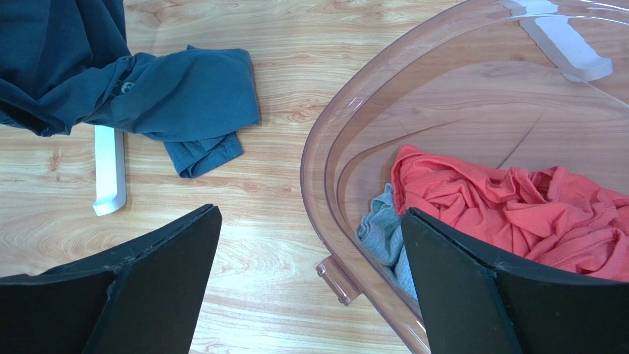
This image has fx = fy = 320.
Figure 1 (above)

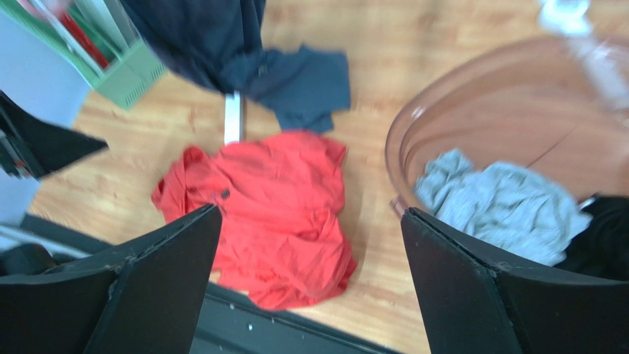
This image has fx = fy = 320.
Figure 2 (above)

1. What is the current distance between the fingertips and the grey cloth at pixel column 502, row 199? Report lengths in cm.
37.0
